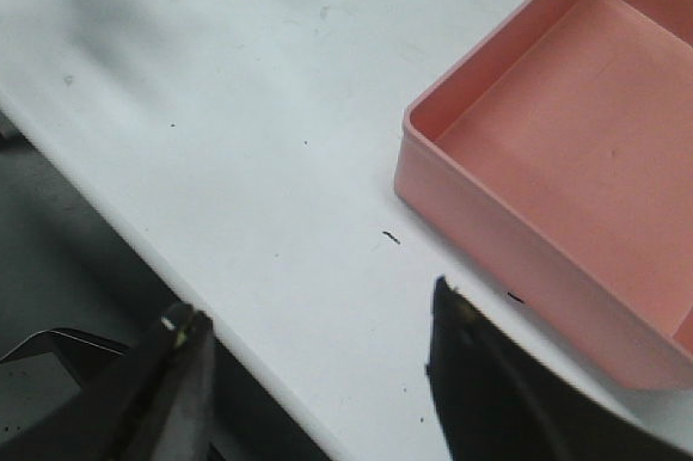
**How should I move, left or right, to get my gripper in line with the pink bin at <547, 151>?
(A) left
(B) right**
B

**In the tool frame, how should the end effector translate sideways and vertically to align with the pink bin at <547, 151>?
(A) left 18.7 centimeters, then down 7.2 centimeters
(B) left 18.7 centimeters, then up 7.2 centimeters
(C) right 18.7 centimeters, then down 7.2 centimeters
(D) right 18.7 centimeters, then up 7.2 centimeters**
C

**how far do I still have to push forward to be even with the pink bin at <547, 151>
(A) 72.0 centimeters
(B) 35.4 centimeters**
B

